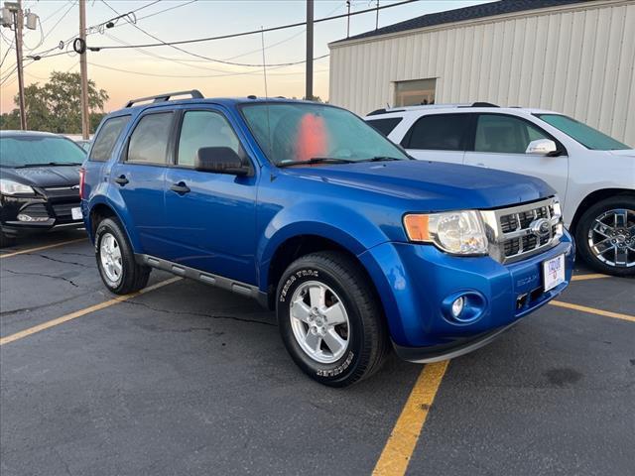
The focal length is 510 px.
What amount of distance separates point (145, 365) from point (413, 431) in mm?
1860

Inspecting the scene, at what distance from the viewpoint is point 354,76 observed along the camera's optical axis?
572 inches

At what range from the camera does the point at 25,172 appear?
23.8 feet

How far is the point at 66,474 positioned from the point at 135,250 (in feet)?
8.17

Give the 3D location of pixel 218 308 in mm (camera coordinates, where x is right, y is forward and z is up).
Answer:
(-890, 4609, -639)

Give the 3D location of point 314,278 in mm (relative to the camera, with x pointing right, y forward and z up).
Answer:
(-20, 2979, -234)

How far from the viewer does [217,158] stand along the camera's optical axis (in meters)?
3.36

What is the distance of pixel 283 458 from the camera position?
2438 millimetres

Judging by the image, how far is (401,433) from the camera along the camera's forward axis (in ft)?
8.61

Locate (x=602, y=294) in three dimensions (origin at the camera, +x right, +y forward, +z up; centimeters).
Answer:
(270, 484, -53)

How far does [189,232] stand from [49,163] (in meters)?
5.27

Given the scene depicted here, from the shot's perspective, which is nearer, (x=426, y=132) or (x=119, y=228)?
(x=119, y=228)

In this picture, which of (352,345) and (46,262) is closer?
(352,345)

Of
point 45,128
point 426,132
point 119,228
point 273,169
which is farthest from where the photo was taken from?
point 45,128

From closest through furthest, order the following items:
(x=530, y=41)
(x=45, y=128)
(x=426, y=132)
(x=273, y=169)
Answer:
(x=273, y=169) → (x=426, y=132) → (x=530, y=41) → (x=45, y=128)

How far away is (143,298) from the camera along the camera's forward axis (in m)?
4.93

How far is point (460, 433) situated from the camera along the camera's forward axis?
260cm

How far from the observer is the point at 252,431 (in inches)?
105

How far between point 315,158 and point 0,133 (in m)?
6.94

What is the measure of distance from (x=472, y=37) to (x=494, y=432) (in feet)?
36.9

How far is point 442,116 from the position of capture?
645cm

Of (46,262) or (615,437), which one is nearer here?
(615,437)

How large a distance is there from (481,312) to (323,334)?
3.08ft
